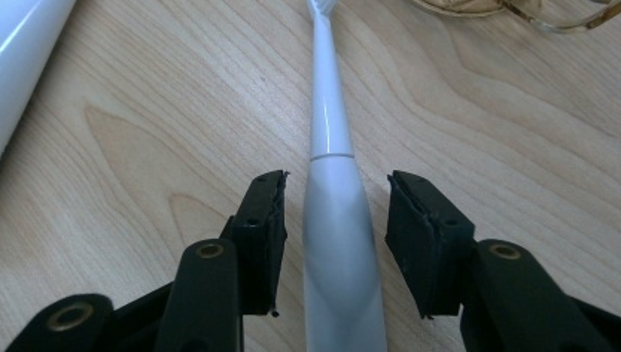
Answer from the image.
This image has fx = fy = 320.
Can you tell me which is farther away, the white toothbrush located at column 331, row 206 or the spot at pixel column 39, row 90? spot at pixel column 39, row 90
Depth estimate for the spot at pixel column 52, row 73, please. In cm, please. Leave out the unit. 14.2
Am I right that the spot at pixel column 322, row 251 is closer to the camera than the spot at pixel column 405, row 33, or not? Return a boolean. True
Please tell me the depth of the spot at pixel column 538, row 111 as seen from the camera. In cm, please. Leave out the unit. 12.3
Please report the distance between the lens and the spot at pixel column 42, row 164. In cm, please. Leave out the unit. 13.4
In this picture, how far from the camera is the spot at pixel column 438, row 78 (cm)? Leave out the unit. 12.9
